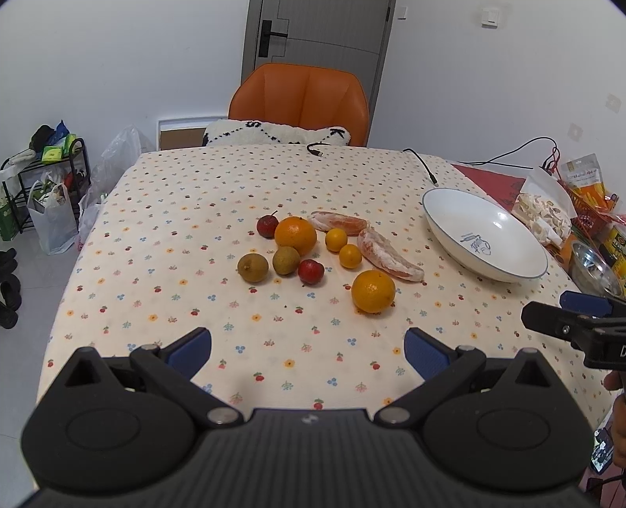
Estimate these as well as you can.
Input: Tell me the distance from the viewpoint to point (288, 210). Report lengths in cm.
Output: Roughly 37.1 cm from the viewpoint.
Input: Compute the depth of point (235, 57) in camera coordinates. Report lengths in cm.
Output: Maybe 133.5 cm.
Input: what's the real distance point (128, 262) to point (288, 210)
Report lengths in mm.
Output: Around 205 mm.
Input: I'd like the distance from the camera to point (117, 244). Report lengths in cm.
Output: About 27.4 cm from the camera.
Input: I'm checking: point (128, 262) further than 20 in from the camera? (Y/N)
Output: N
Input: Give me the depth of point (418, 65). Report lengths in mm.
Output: 1292 mm from the camera.
